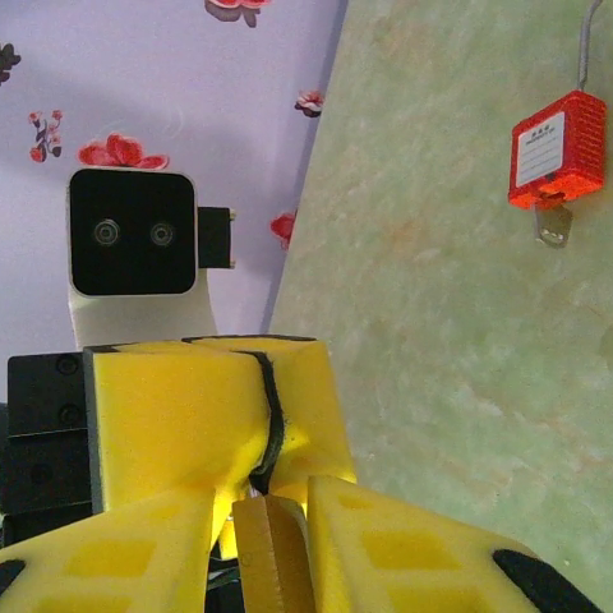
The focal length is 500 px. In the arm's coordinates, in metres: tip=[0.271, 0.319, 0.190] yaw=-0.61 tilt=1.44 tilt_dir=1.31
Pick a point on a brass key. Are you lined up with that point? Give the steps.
Brass key: at (273, 552)
Spot straight below the gripper: (256, 502)
Error right in the picture ≈ 0.009 m
Error up in the picture ≈ -0.012 m
Picture right, in the arm's axes = (cos(yaw), sin(yaw)) = (cos(-0.61), sin(-0.61)) = (0.820, -0.573)
Picture up, in the arm's axes = (-sin(yaw), cos(yaw)) = (0.573, 0.820)
Move = error right × picture right + error up × picture up = 0.009 × (0.820, -0.573) + (-0.012) × (0.573, 0.820) = (0.001, -0.015) m
Goal = tip + move = (0.271, 0.319) + (0.001, -0.015) = (0.272, 0.304) m
Distance to move = √(0.001² + (-0.015)²) = 0.015 m
Lined up (within 0.02 m)? 0.015 < 0.02, so yes
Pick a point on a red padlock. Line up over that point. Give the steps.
Red padlock: at (560, 151)
Spot straight below the gripper: (256, 502)
Error right in the picture ≈ 0.027 m
Error up in the picture ≈ 0.175 m
Picture right, in the arm's axes = (cos(yaw), sin(yaw)) = (cos(-0.61), sin(-0.61)) = (0.820, -0.573)
Picture up, in the arm's axes = (-sin(yaw), cos(yaw)) = (0.573, 0.820)
Move = error right × picture right + error up × picture up = 0.027 × (0.820, -0.573) + 0.175 × (0.573, 0.820) = (0.122, 0.128) m
Goal = tip + move = (0.271, 0.319) + (0.122, 0.128) = (0.393, 0.447) m
Distance to move = √(0.122² + 0.128²) = 0.177 m
Already lined up (within 0.02 m)? 0.177 ≥ 0.02, so no
